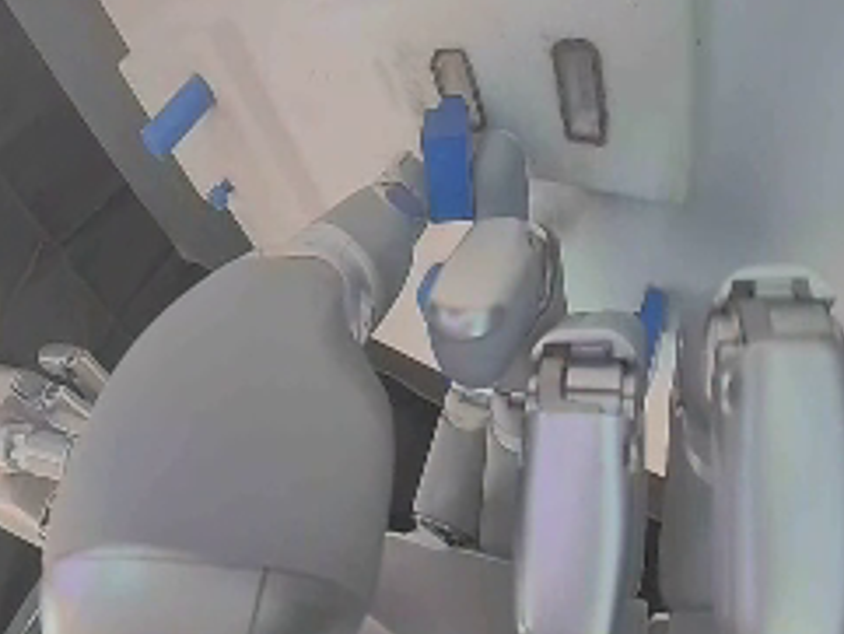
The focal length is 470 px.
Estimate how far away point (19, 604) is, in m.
0.875
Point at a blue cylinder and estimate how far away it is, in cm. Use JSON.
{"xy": [194, 99], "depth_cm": 21.1}
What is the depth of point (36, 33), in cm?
44.0
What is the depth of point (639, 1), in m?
0.084
